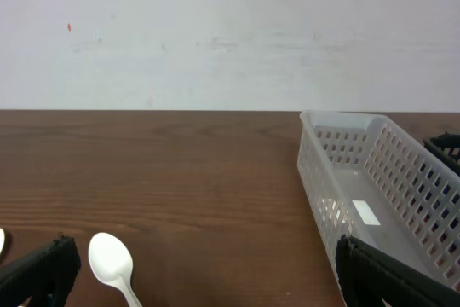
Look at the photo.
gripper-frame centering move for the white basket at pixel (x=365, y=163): right: 24.8 cm and down: 12.7 cm
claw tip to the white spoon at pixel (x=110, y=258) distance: 21.3 cm
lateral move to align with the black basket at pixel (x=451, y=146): right: 32.8 cm
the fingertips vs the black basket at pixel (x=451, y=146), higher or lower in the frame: lower
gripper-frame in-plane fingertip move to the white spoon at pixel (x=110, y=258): left: 9.3 cm and down: 14.1 cm
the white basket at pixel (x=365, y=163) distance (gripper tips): 41.2 cm
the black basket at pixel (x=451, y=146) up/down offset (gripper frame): down: 7.9 cm
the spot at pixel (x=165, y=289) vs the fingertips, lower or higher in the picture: lower
